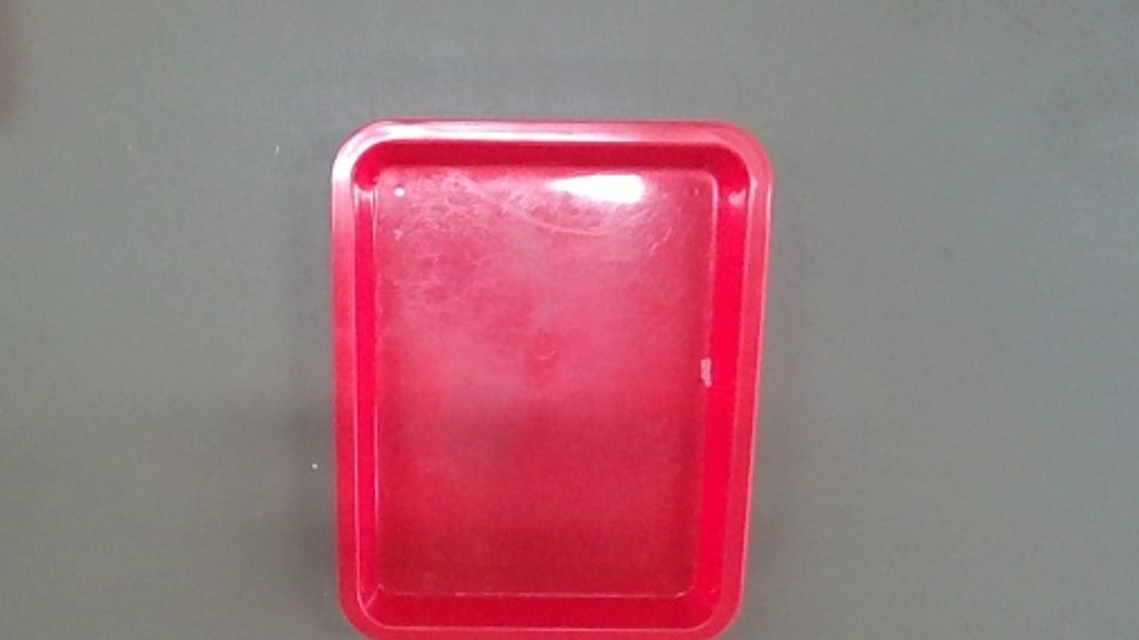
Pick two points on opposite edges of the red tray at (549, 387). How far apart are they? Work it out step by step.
Real size ≈ 26.4 cm
Opposite edges: (333, 384), (758, 384)
Size in pixels = 758 - 333 = 425 px
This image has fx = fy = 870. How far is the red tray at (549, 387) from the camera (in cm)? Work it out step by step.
Depth = focal length × real size / size in pixels = 870 × 26.4 / 425 = 54.0 cm
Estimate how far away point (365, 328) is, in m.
0.55
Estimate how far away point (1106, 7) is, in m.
0.52
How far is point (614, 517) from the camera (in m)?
0.58
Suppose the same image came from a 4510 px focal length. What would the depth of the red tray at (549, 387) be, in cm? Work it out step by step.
Depth = focal length × real size / size in pixels = 4510 × 26.4 / 425 = 280.2 cm
